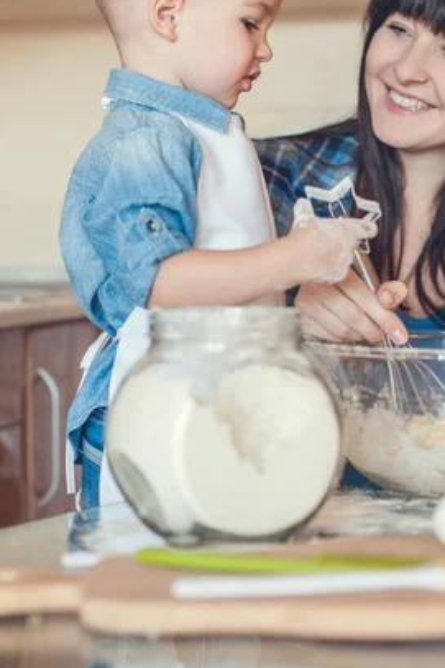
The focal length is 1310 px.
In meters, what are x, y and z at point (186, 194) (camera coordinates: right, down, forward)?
(-0.03, -0.13, 1.20)

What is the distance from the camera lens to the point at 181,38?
4.14 ft

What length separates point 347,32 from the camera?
3.49 meters

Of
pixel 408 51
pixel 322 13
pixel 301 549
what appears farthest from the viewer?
pixel 322 13

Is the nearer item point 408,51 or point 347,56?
point 408,51

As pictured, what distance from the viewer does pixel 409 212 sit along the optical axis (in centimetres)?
170

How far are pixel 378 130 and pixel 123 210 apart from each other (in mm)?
564

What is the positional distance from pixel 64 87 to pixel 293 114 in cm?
64

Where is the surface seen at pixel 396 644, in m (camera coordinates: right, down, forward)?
(0.09, 0.15, 0.64)

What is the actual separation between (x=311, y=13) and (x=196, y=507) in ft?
9.62

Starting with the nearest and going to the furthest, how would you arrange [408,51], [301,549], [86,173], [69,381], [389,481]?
[301,549], [389,481], [86,173], [408,51], [69,381]

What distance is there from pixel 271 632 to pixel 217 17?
755 mm

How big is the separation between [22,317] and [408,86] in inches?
49.7

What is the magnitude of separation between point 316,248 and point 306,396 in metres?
0.32

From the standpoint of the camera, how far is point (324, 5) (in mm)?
3416

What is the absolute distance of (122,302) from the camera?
1233 millimetres

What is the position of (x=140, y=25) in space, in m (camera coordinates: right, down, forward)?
(-0.08, -0.30, 1.27)

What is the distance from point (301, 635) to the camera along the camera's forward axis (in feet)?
2.12

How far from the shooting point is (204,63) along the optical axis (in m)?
1.27

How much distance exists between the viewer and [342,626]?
0.64 metres

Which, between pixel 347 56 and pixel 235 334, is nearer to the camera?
pixel 235 334

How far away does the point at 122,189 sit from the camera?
1.14 m

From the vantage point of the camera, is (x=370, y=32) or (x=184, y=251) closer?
(x=184, y=251)
